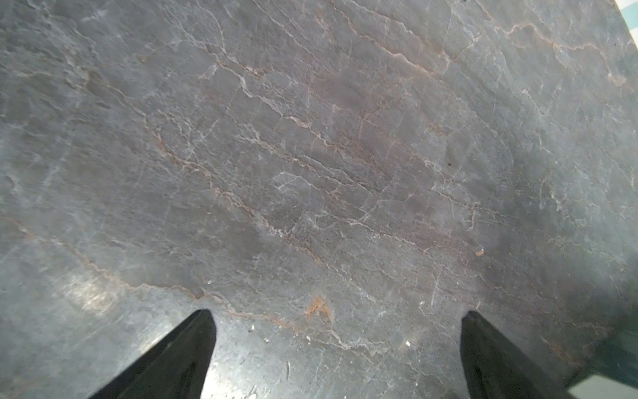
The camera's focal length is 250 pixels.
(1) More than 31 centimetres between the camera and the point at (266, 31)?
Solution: no
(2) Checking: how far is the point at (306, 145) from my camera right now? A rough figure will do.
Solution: about 16 centimetres
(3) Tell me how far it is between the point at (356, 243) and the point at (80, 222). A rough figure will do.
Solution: about 15 centimetres
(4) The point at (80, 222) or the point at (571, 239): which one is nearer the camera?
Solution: the point at (80, 222)
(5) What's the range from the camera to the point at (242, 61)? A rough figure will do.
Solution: about 15 centimetres
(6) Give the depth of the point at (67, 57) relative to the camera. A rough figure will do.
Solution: about 12 centimetres
